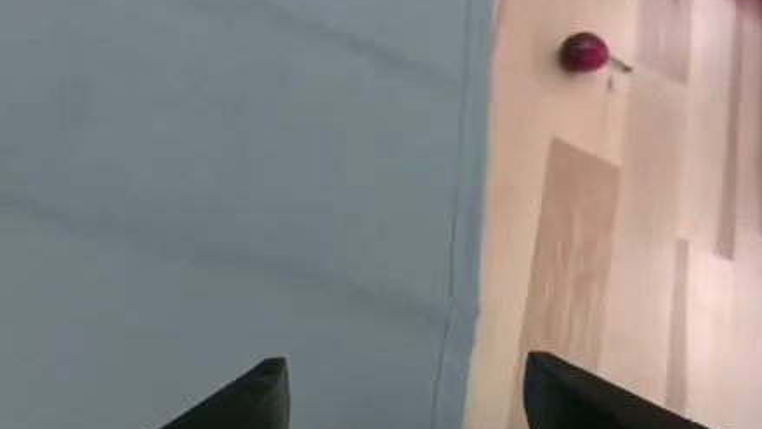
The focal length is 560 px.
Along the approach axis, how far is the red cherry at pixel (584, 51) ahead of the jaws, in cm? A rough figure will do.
about 22cm
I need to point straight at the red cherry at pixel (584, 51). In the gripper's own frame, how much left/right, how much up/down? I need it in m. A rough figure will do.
right 0.11m / up 0.07m
